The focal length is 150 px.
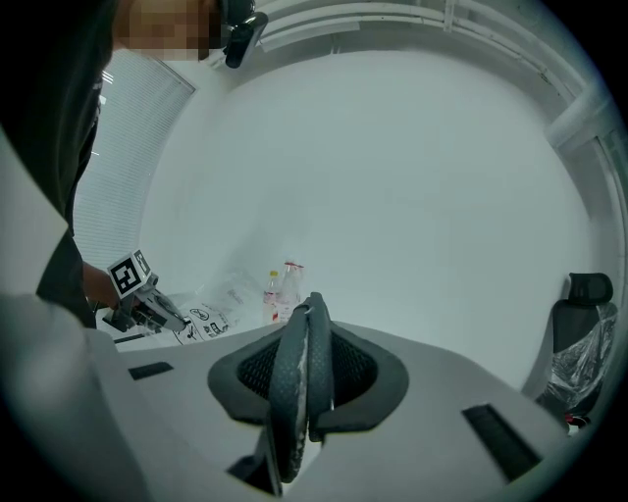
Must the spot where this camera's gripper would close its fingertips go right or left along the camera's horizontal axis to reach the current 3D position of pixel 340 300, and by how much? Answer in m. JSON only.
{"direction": "right", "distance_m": 0.097}

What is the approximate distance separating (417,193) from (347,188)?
25.0 cm

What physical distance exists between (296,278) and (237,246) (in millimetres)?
327

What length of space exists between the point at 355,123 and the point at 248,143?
57.0 centimetres

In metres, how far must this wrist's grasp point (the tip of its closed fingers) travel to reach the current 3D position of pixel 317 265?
0.42

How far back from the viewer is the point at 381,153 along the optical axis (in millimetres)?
483

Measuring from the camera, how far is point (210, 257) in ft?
2.27

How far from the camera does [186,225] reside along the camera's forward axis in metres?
0.78

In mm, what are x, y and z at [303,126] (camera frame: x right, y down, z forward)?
(-50, -583, 592)

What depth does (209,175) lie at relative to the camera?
758 millimetres

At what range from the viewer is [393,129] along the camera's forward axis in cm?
47.2

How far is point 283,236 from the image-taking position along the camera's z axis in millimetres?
573

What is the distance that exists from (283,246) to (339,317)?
335mm

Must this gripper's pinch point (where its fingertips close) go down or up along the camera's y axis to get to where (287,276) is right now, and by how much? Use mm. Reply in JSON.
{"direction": "down", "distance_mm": 51}

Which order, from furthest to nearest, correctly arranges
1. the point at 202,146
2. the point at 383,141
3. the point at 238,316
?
1. the point at 202,146
2. the point at 238,316
3. the point at 383,141

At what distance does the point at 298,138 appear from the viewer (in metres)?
0.59

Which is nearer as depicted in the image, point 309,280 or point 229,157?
point 309,280

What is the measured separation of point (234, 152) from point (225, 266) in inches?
25.56

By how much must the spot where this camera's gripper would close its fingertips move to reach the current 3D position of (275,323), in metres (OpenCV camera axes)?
(-0.128, 0.205, 0.367)

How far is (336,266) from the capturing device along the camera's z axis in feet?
1.66

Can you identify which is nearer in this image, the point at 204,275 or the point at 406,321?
the point at 406,321

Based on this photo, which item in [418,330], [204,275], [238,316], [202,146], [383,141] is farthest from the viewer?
[202,146]

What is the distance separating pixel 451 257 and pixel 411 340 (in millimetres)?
315

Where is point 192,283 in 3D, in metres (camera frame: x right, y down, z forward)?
(-0.720, 0.209, 0.726)

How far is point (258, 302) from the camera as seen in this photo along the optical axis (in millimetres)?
589

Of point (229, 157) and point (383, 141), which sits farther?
point (229, 157)

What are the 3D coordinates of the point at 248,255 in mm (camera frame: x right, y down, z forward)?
(-285, 29, 616)
